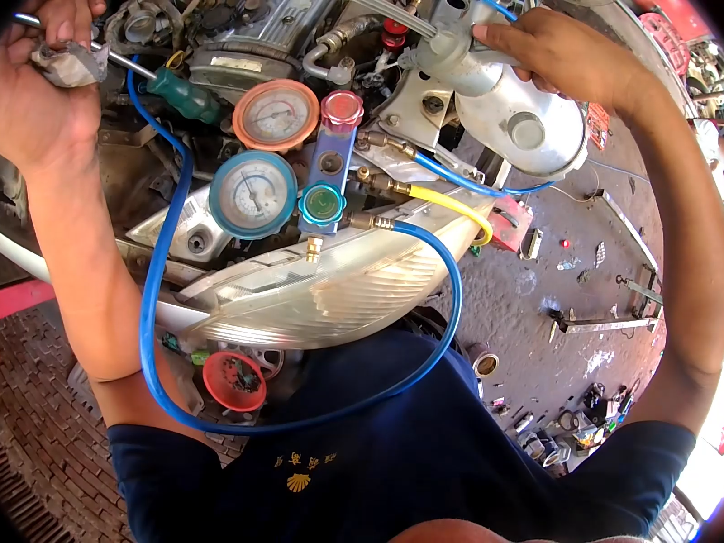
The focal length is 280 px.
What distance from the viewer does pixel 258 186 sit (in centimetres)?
23.2

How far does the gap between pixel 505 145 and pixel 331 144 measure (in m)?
0.199

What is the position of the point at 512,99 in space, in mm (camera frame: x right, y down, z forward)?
(156, -177, 215)

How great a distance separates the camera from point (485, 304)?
1539 millimetres

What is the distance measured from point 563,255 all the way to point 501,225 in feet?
2.471

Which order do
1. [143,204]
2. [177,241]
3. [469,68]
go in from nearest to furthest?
1. [469,68]
2. [177,241]
3. [143,204]

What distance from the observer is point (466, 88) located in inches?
8.36

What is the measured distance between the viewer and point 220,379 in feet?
4.294

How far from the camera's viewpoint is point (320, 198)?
203 mm

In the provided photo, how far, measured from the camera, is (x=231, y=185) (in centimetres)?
22.9

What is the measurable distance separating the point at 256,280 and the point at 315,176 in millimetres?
117

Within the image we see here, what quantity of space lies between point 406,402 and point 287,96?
1.148 ft

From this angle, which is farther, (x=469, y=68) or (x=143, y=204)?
(x=143, y=204)

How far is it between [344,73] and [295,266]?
0.771 ft

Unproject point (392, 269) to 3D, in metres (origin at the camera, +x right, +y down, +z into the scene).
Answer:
(0.032, -0.002, 0.293)

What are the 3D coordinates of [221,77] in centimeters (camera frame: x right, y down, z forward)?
(-20.2, -28.3, 29.2)

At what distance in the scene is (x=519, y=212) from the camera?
1146 millimetres

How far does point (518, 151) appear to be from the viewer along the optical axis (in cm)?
27.1

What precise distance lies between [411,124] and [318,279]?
0.671 ft

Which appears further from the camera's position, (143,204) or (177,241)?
(143,204)

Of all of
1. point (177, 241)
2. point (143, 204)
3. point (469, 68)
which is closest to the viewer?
point (469, 68)

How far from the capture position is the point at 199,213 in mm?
252
